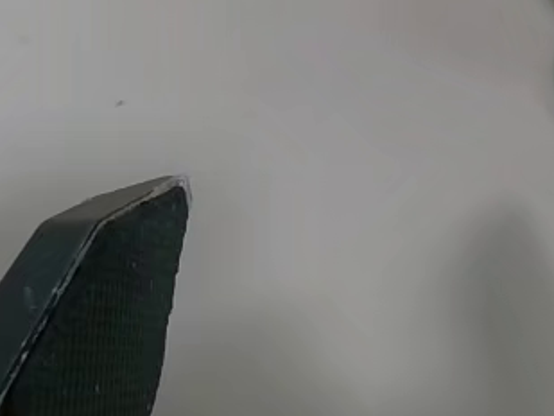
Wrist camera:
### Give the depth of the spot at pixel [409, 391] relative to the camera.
It's roughly 12.6 cm from the lens.

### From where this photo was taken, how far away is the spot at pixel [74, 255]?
I'd estimate 7.4 cm.

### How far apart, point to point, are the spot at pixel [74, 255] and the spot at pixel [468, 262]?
It comes to 8.6 cm.

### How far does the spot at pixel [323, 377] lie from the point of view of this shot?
Close to 12.8 cm.

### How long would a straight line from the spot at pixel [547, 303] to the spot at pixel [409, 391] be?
Approximately 3.2 cm.

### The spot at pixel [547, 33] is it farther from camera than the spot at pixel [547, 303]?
Yes.

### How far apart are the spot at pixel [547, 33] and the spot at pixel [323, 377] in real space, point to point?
Close to 10.3 cm.

